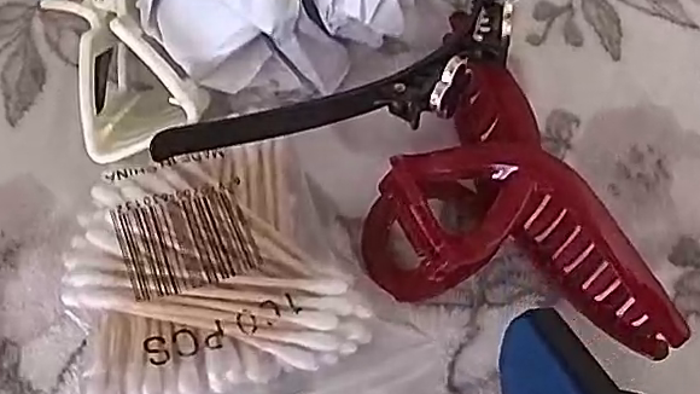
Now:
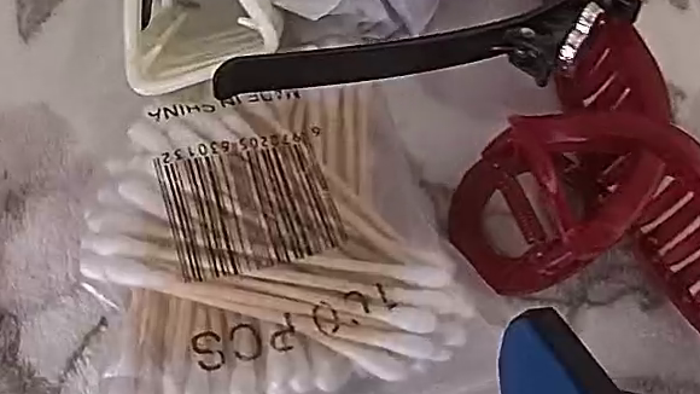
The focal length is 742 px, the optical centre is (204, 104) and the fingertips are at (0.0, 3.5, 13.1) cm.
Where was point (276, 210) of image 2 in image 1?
[206, 244]
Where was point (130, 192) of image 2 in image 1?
[95, 238]
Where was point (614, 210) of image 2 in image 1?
[490, 226]
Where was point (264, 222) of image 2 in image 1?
[197, 253]
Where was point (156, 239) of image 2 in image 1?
[115, 272]
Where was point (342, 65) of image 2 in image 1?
[250, 128]
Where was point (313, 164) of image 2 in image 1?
[236, 207]
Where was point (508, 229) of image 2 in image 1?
[406, 247]
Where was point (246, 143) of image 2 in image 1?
[182, 194]
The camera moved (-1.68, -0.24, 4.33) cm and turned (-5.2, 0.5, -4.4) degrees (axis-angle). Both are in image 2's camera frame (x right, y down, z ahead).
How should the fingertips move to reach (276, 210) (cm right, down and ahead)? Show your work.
In image 1: (206, 244)
Lens distortion: small
Corrected for the turn = (206, 244) rotated by (5.2, -0.5, 4.4) degrees = (191, 175)
Shift in x = 191 − 276 = -85 px
Pixels from centre = 191 − 204 = -13 px
Depth = (focal length × move right − pixels from centre × move ahead) ÷ shift = (742 × (-1.68) − (-13) × 4.33) ÷ (-85) = (-1246.56 − (-56.29)) ÷ (-85) = -1190.27 ÷ (-85) = 14.0 cm
Right of the camera = (x − centre x) × depth ÷ focal length = (276 − 204) × 14.0 ÷ 742 = 1.4 cm
Down from the camera = (y − centre y) × depth ÷ focal length = (210 − 104) × 14.0 ÷ 742 = 2.0 cm
From the fingertips = (right, down, depth) − fingertips = (1.4, 2.0, 14.0) − (0.0, 3.5, 13.1) = (1.4, -1.5, 0.9) cm
Between the fingers? maybe
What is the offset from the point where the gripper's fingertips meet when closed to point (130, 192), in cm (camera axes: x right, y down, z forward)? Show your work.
In image 1: (95, 238)
Lens distortion: small
Corrected for the turn = (95, 238) rotated by (5.2, -0.5, 4.4) degrees = (82, 161)
Shift in x = 82 − 130 = -48 px
Pixels from centre = 82 − 204 = -122 px
Depth = (focal length × move right − pixels from centre × move ahead) ÷ shift = (742 × (-1.68) − (-122) × 4.33) ÷ (-48) = (-1246.56 − (-528.26)) ÷ (-48) = -718.3 ÷ (-48) = 15.0 cm
Right of the camera = (x − centre x) × depth ÷ focal length = (130 − 204) × 15.0 ÷ 742 = -1.5 cm
Down from the camera = (y − centre y) × depth ÷ focal length = (192 − 104) × 15.0 ÷ 742 = 1.8 cm
From the fingertips = (right, down, depth) − fingertips = (-1.5, 1.8, 15.0) − (0.0, 3.5, 13.1) = (-1.5, -1.7, 1.9) cm
Between the fingers? no
